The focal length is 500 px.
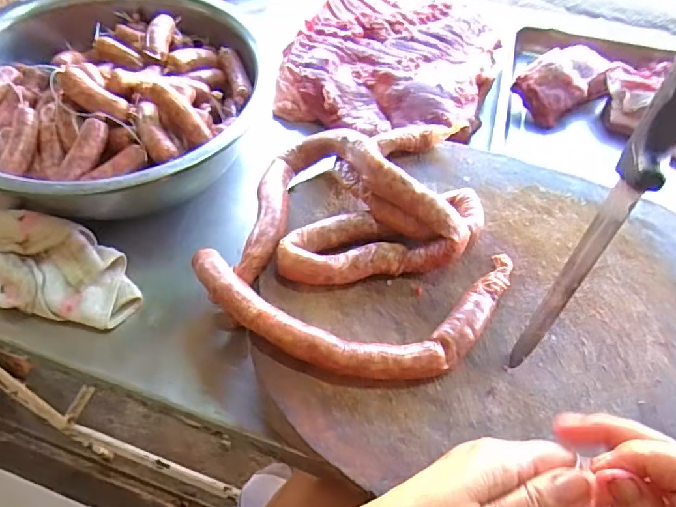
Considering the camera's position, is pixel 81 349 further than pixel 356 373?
Yes

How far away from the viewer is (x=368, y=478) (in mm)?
351

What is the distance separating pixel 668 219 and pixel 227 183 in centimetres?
49.8

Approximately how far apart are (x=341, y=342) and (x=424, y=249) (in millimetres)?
119

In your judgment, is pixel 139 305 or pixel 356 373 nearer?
pixel 356 373

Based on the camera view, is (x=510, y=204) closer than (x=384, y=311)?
No

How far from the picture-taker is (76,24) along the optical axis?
29.33 inches

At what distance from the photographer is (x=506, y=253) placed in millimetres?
480

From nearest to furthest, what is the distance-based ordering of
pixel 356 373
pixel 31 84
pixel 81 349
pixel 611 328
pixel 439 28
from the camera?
pixel 356 373
pixel 611 328
pixel 81 349
pixel 31 84
pixel 439 28

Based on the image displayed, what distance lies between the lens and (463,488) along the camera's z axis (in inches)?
8.84

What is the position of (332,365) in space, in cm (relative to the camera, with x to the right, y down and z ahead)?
(-0.4, 8.5, 38.0)

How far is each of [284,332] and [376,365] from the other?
7.5cm

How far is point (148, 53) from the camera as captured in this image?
1.973 ft

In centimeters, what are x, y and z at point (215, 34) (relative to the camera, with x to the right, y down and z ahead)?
(-16.7, -30.0, 68.4)

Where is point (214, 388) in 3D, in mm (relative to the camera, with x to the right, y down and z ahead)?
(-121, 132, 488)

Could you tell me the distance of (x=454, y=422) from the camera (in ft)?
1.242

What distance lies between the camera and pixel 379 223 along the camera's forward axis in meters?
0.470

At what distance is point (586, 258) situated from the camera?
0.994 ft

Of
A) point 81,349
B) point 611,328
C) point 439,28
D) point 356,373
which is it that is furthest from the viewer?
point 439,28

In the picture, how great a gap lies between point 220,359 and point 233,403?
51 mm

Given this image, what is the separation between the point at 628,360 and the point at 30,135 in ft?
2.033

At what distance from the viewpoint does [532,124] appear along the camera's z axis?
72.7 centimetres

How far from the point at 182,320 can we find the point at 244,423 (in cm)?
13.7
